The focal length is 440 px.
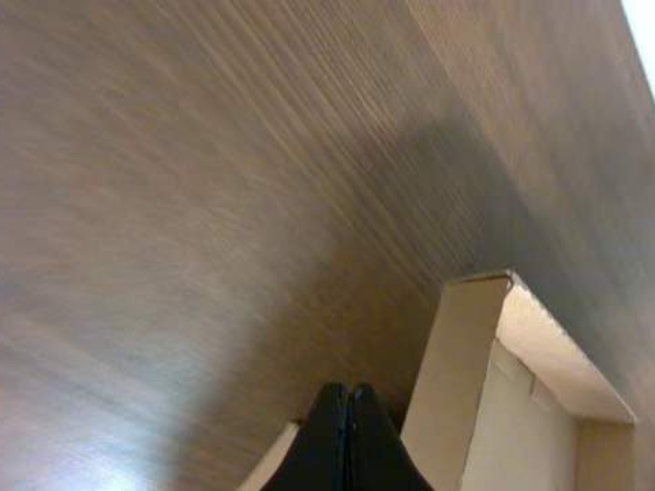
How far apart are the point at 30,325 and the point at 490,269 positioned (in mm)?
273

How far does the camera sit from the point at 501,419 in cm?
25.9

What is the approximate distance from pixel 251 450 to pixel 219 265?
0.119 m

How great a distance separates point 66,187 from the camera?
20.4 centimetres

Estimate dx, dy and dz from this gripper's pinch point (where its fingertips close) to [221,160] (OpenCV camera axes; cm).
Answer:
(-5.8, -7.7, 13.1)

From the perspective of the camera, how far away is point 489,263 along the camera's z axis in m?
0.310

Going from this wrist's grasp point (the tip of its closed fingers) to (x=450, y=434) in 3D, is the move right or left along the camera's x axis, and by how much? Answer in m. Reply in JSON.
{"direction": "right", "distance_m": 0.051}

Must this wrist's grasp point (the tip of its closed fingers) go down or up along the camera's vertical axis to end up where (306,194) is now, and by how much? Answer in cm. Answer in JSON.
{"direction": "up", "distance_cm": 6.2}

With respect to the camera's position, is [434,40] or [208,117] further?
[434,40]

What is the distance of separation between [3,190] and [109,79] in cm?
6.5

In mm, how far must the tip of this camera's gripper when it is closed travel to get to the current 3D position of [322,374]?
187

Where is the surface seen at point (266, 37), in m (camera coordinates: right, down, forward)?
(-0.030, -0.103, 0.221)

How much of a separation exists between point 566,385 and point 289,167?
236 mm

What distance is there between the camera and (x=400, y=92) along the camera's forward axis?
0.255 metres

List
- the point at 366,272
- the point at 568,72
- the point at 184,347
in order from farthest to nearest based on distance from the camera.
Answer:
1. the point at 568,72
2. the point at 366,272
3. the point at 184,347

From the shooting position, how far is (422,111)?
26.3 centimetres

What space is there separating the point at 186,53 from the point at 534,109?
22.4 cm

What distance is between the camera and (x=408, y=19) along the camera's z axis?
24.7 centimetres

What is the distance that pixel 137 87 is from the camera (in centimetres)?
20.6

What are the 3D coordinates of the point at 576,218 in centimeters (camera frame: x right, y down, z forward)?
(19.5, -2.1, 33.4)

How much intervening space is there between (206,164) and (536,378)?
0.820ft

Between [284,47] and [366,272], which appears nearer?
[284,47]

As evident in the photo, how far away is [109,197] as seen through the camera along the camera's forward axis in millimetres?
211

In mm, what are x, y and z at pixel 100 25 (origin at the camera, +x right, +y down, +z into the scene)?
(-97, -95, 195)

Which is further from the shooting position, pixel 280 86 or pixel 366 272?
pixel 366 272

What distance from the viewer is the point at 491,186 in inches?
11.63

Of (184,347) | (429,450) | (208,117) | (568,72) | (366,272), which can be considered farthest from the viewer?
(568,72)
